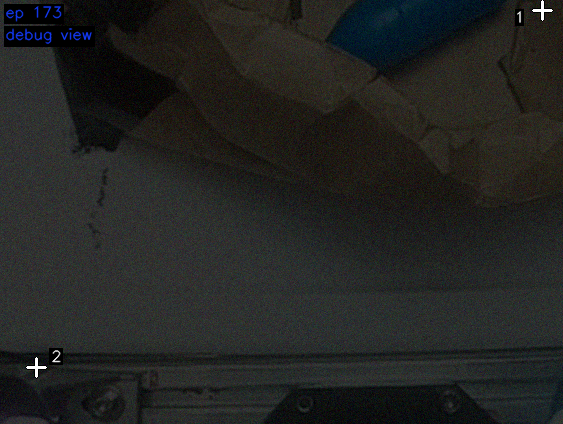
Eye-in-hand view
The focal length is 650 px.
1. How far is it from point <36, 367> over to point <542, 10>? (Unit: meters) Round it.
0.30
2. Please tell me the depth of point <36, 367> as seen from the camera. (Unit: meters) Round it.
0.32
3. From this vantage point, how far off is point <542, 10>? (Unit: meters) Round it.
0.30
